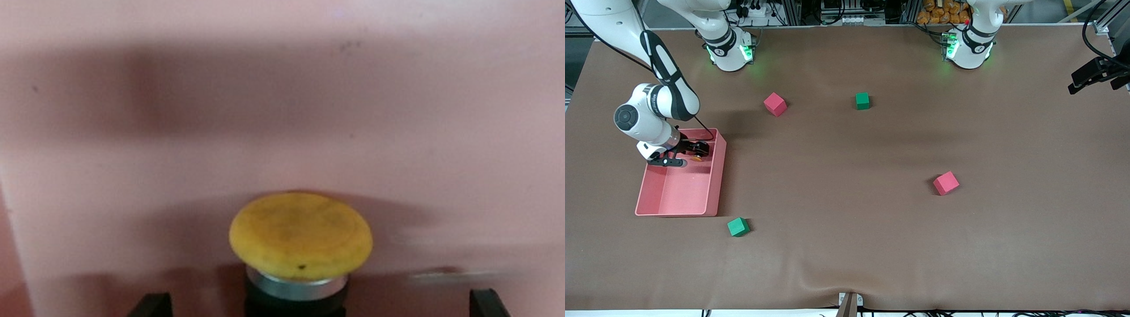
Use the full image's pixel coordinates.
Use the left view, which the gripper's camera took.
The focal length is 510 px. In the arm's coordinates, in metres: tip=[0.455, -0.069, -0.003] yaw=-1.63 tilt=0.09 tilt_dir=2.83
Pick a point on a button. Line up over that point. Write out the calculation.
Button: pixel (299, 258)
Spot straight below the gripper: (323, 306)
Error right in the picture ≈ -0.005 m
Error up in the picture ≈ 0.027 m
Picture right, in the arm's axes = (cos(yaw), sin(yaw)) = (cos(-1.63), sin(-1.63)) = (-0.059, -0.998)
Picture up, in the arm's axes = (-sin(yaw), cos(yaw)) = (0.998, -0.059)
Move = error right · picture right + error up · picture up = -0.005 · (-0.059, -0.998) + 0.027 · (0.998, -0.059) = (0.027, 0.003) m
New position = tip + move = (0.455, -0.069) + (0.027, 0.003) = (0.482, -0.066) m
Distance to move = √(0.027² + 0.003²) = 0.027 m
Already lined up (within 0.02 m)? 0.027 ≥ 0.02, so no
